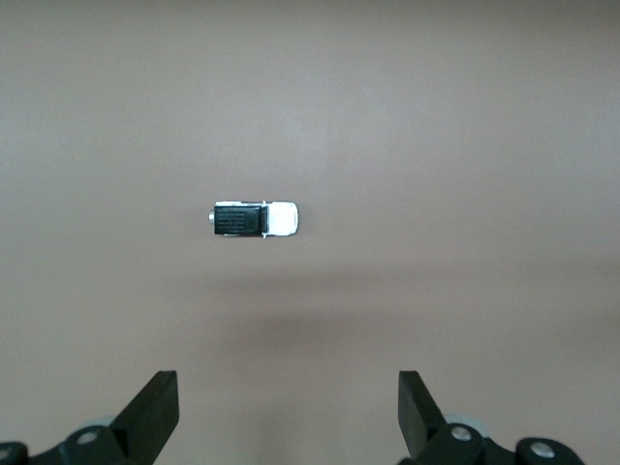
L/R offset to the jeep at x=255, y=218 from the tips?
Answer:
left: 7.6 cm
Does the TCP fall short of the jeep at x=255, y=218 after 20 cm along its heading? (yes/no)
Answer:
yes
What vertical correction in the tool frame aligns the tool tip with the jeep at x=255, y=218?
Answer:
up: 5.4 cm
